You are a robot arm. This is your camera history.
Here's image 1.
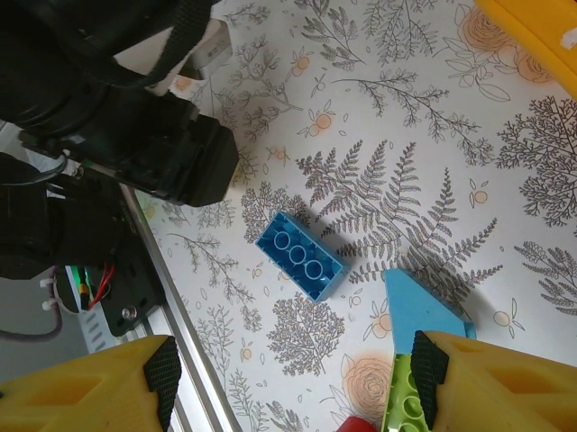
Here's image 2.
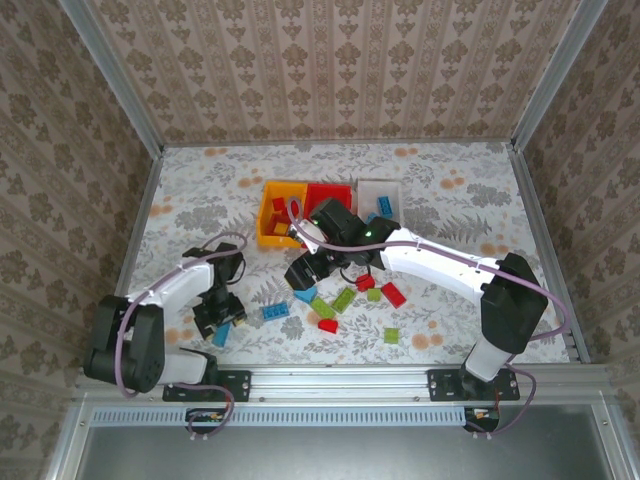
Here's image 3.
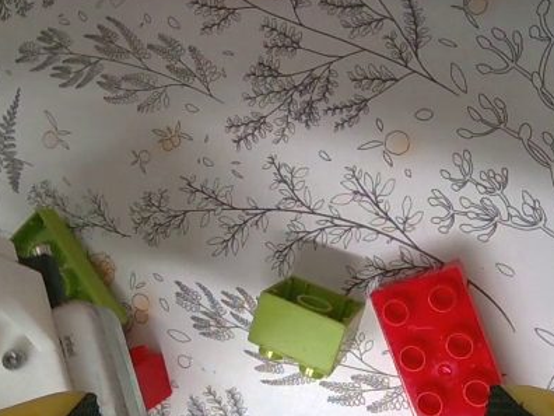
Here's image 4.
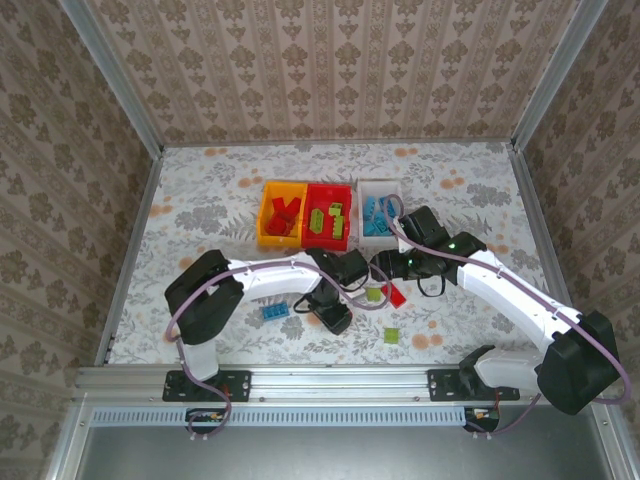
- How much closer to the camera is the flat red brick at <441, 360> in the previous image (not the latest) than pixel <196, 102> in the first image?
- 6.4 inches.
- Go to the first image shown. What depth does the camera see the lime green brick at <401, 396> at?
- About 8.4 inches.
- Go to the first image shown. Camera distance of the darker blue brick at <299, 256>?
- About 9.7 inches.
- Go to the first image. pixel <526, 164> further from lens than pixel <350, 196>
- No.
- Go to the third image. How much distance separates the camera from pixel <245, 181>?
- About 8.8 inches.
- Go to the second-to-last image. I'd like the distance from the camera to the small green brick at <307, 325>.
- About 7.2 inches.
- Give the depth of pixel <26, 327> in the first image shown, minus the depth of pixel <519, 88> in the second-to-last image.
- 8.5 inches.
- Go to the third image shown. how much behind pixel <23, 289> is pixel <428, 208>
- About 2.4 inches.
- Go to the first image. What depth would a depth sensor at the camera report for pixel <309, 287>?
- About 9.4 inches.
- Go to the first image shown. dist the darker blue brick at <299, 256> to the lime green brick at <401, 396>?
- About 4.2 inches.
